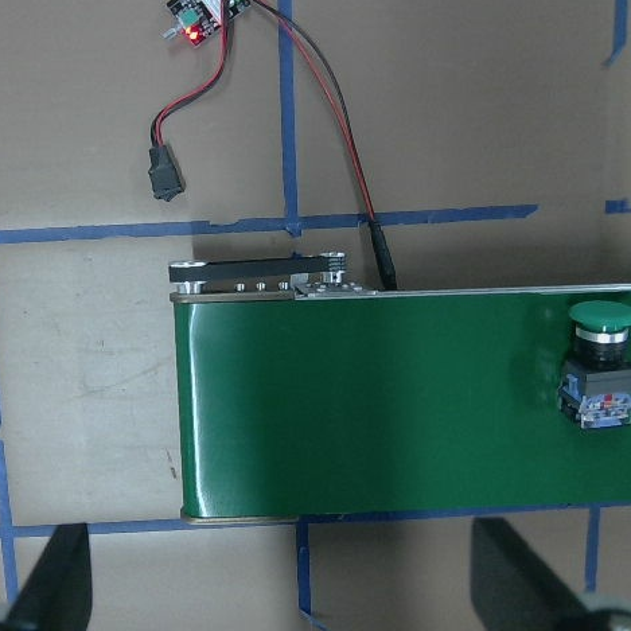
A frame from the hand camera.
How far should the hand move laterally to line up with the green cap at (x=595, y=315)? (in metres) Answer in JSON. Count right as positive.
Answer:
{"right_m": 0.218}
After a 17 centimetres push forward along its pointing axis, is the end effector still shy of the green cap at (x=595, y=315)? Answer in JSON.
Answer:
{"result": true}
